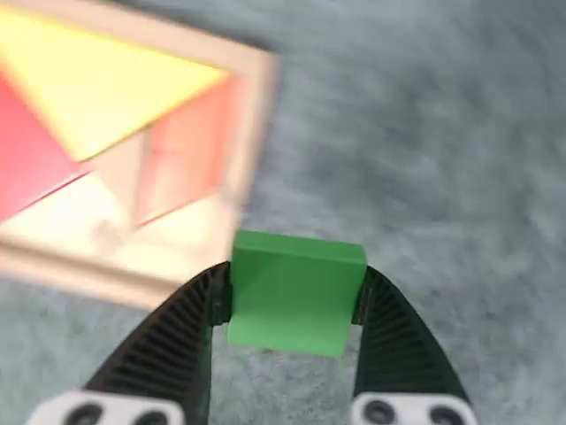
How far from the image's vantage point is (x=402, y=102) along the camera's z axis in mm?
160

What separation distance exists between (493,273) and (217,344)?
13.6 centimetres

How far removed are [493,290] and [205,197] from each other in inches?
5.52

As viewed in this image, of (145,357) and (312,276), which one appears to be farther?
(312,276)

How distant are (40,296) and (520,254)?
0.740ft

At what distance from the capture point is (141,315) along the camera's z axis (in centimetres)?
19.7

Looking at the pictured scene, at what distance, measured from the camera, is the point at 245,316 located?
0.412 ft

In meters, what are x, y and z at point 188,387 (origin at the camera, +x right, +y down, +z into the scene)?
(-0.018, 0.036, 0.081)

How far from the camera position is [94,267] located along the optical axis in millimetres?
182

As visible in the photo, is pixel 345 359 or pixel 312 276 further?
pixel 345 359

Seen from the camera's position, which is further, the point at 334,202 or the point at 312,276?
the point at 334,202

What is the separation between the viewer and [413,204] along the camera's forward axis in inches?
6.90

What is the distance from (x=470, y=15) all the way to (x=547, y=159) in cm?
6.7

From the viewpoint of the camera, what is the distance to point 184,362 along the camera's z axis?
8.7 cm

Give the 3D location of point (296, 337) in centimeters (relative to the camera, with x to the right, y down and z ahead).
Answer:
(0.6, 4.2, 12.8)

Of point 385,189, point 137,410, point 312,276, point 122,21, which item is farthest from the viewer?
point 385,189

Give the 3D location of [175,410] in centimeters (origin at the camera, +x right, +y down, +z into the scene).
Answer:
(-1.8, 3.6, 7.2)

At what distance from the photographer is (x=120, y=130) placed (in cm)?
15.9

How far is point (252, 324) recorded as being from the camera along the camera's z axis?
0.415 feet

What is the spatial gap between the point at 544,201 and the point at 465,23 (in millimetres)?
83

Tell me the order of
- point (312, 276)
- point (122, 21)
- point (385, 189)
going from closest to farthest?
1. point (312, 276)
2. point (122, 21)
3. point (385, 189)

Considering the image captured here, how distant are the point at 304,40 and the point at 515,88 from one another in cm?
8.4

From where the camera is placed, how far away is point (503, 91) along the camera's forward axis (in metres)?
0.16
